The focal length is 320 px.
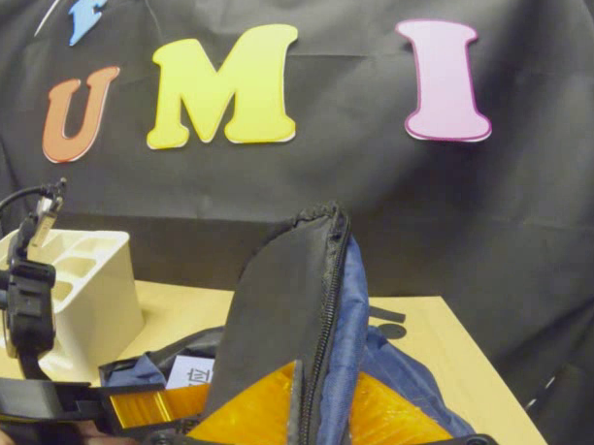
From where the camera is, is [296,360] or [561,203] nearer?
[296,360]

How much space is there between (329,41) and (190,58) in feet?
1.042

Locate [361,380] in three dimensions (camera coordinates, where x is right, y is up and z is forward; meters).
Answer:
(0.027, -0.075, 0.117)

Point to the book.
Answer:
(191, 371)

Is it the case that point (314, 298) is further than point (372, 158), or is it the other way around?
point (372, 158)

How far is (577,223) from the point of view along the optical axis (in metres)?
0.464

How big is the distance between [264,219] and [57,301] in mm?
428

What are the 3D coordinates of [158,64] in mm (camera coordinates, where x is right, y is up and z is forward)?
(-342, 451, 646)

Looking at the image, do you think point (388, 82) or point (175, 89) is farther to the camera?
point (175, 89)

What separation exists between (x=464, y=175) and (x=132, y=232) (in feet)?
2.475

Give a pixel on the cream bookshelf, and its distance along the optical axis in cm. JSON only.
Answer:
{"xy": [88, 292], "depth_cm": 35.8}

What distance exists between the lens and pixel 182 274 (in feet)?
2.365

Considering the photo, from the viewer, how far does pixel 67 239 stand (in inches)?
20.18

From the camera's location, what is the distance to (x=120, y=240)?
47.0cm

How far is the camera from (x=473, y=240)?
563 millimetres

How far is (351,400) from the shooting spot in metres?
0.098

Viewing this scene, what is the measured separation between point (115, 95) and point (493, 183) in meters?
0.911

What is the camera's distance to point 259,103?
0.611 m

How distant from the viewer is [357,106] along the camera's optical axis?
1.839 ft
